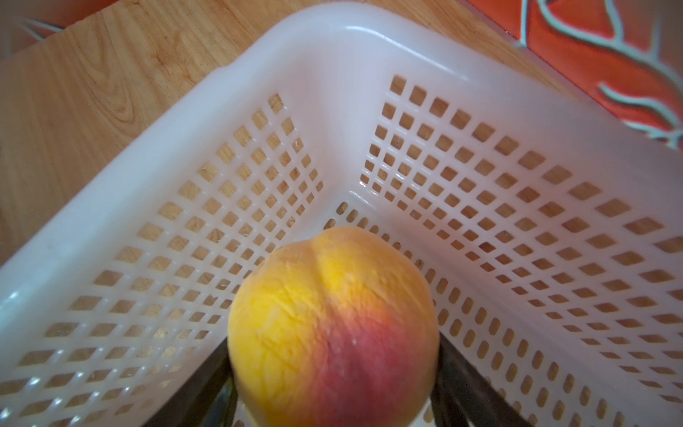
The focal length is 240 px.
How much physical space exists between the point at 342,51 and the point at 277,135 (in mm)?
47

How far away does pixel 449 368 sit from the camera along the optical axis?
7.6 centimetres

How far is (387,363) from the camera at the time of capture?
0.217 feet

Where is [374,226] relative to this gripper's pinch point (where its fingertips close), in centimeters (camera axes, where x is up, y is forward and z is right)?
(3.8, 8.3, 2.9)

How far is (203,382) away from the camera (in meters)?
0.07

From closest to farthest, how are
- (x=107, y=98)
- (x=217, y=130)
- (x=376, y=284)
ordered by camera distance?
(x=376, y=284)
(x=217, y=130)
(x=107, y=98)

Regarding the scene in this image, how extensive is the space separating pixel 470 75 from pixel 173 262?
0.469 ft

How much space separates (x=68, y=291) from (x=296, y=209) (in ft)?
0.35

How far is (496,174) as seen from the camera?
0.11 m

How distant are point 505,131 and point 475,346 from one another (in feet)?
0.41

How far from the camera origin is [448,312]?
0.518 ft

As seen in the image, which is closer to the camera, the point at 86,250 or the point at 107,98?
the point at 86,250

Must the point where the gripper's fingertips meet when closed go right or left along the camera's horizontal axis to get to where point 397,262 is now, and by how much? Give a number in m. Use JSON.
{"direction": "right", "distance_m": 0.021}

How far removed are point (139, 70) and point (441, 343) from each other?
33.6 cm

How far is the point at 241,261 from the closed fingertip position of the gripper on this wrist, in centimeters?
7.4

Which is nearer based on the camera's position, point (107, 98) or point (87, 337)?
point (87, 337)

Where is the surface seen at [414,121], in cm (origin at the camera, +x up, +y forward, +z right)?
(3.9, 11.6, 3.9)

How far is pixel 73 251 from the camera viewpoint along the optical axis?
8.1 centimetres

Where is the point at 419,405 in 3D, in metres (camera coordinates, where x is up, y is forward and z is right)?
(-0.055, 0.072, 0.026)

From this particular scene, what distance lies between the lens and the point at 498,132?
9.7 centimetres

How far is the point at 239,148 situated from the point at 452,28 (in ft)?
0.83

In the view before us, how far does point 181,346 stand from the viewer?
133 mm

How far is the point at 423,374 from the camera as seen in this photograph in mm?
71

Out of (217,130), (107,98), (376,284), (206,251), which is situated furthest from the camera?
(107,98)

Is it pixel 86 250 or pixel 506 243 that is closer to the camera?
pixel 86 250

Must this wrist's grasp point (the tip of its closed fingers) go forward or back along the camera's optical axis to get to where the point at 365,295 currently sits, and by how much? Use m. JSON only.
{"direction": "back", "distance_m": 0.023}
